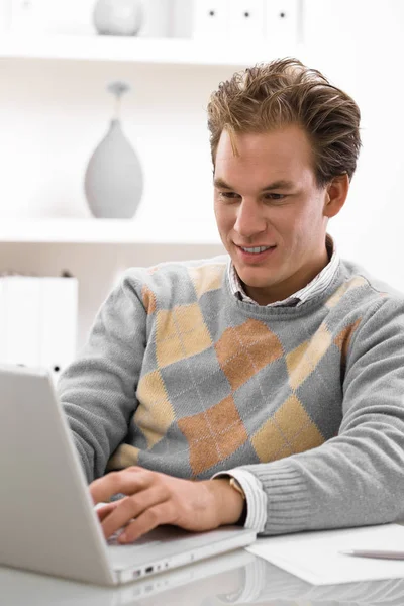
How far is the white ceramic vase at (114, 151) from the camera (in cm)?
261.1
